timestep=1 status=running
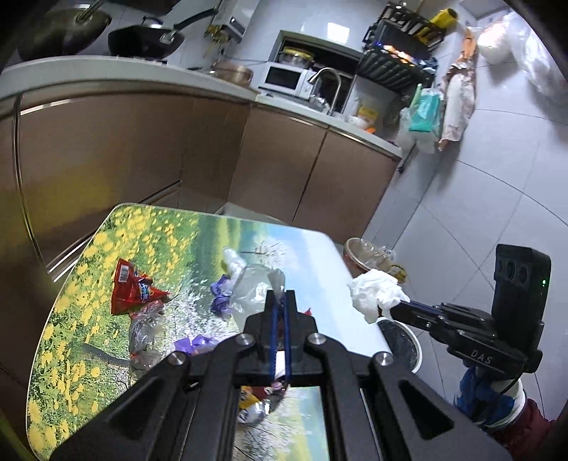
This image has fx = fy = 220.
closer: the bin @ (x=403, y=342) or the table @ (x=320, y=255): table
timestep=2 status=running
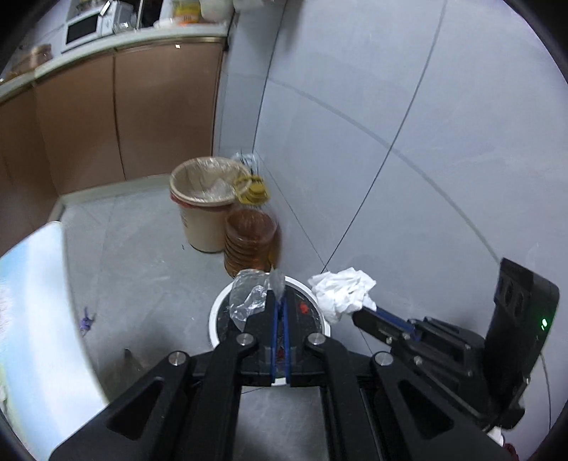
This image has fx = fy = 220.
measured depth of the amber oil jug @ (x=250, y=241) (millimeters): 607
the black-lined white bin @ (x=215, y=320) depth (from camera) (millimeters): 389
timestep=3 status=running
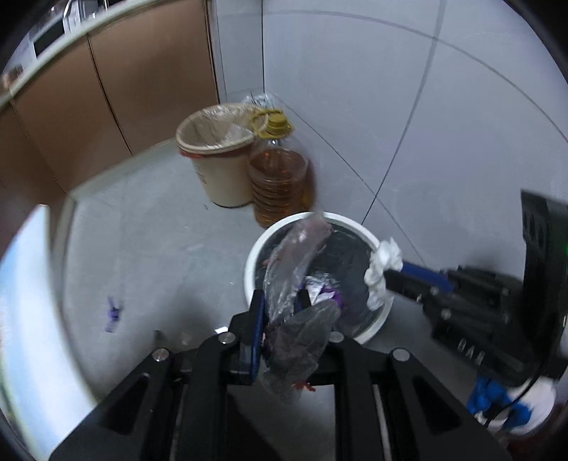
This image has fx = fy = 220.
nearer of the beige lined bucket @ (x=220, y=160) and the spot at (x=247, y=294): spot at (x=247, y=294)
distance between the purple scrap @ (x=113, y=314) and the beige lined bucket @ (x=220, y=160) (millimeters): 587
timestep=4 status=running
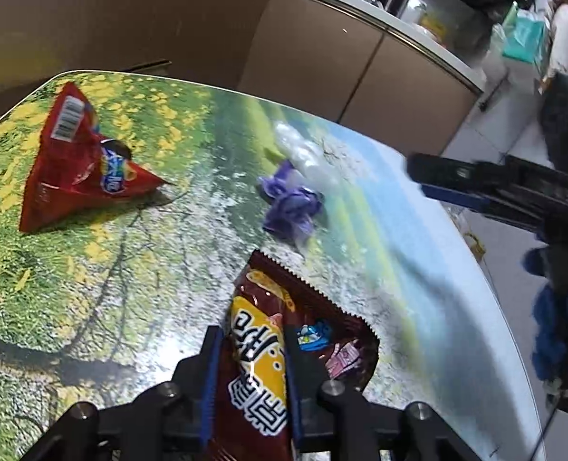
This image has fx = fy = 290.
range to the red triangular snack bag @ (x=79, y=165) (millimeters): 126
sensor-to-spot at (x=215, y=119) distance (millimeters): 295
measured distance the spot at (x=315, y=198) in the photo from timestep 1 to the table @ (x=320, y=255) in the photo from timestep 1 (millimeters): 810
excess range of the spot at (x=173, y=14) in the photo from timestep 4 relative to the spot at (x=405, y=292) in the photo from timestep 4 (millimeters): 233
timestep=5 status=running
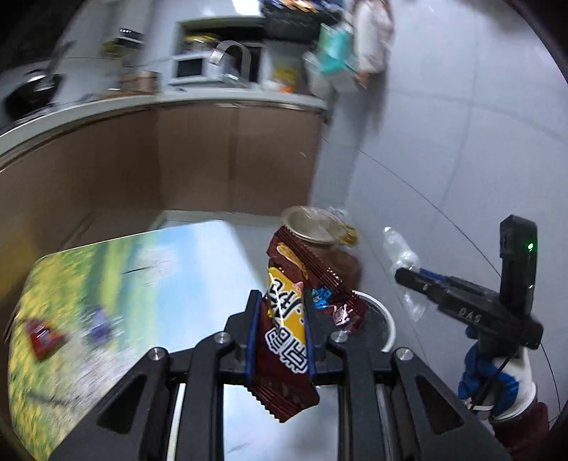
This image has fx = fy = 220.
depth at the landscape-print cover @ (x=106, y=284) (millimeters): 317
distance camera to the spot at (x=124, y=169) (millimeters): 726
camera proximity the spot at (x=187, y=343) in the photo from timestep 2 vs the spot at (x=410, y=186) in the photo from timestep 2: spot at (x=410, y=186) in the photo from timestep 2
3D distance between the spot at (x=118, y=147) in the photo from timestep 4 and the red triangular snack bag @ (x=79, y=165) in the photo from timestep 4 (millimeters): 27
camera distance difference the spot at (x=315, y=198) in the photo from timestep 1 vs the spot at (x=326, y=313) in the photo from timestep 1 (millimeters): 895
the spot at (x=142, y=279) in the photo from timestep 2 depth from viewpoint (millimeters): 657
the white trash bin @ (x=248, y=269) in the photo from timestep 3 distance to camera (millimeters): 335
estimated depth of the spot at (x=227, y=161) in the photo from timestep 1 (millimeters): 1102
